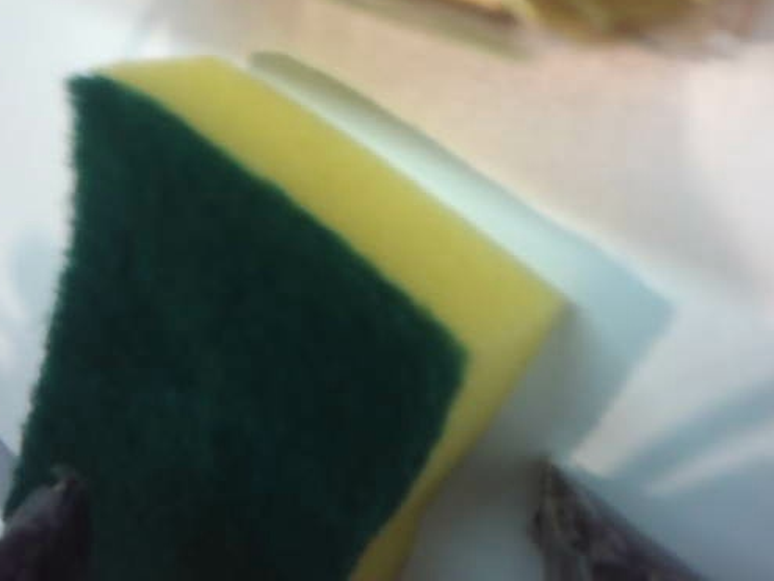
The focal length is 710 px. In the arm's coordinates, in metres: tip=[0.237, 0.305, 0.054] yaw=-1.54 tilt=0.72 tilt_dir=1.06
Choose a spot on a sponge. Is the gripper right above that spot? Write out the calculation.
Sponge: pixel (237, 348)
Where the gripper would land: (318, 480)
Offset right in the image ≈ -0.014 m
Offset up in the image ≈ 0.015 m
Image right, in the arm's axes = (cos(yaw), sin(yaw)) = (cos(-1.54), sin(-1.54)) = (0.031, -1.000)
Image up, in the arm's axes = (-sin(yaw), cos(yaw)) = (1.000, 0.031)
Move = offset right × image right + offset up × image up = -0.014 × (0.031, -1.000) + 0.015 × (1.000, 0.031) = (0.015, 0.014) m
New position = tip + move = (0.237, 0.305) + (0.015, 0.014) = (0.252, 0.319) m
Distance to move = √(0.015² + 0.014²) = 0.021 m
Lined up (within 0.02 m)? 0.021 ≥ 0.02, so no
